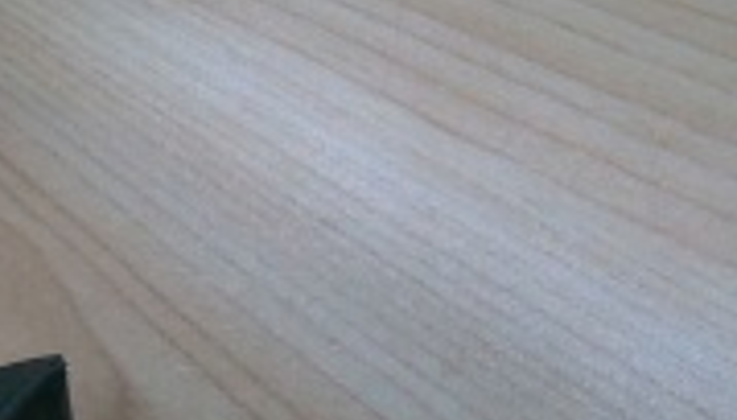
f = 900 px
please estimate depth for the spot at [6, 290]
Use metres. Estimated at 0.11 m.
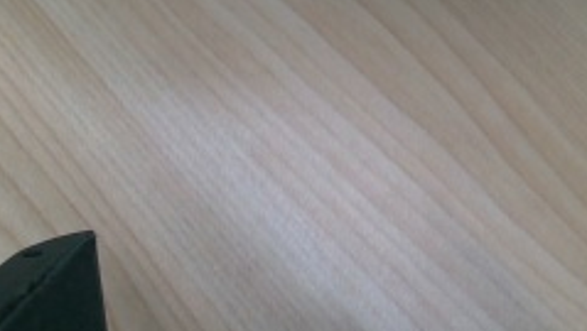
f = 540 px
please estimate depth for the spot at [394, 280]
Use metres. Estimated at 0.13 m.
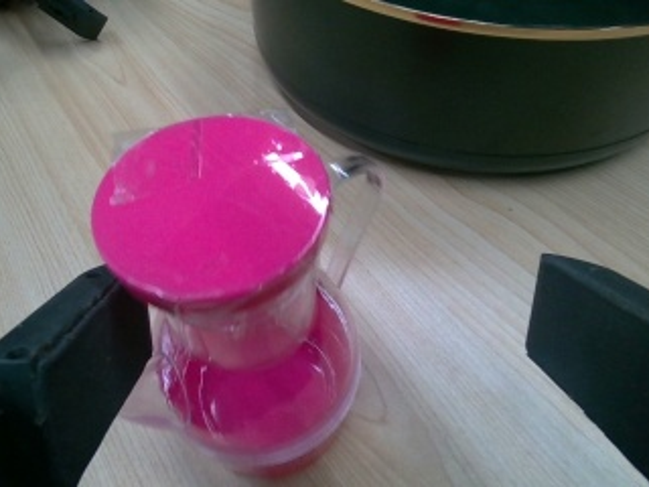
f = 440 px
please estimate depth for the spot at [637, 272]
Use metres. Estimated at 0.21 m.
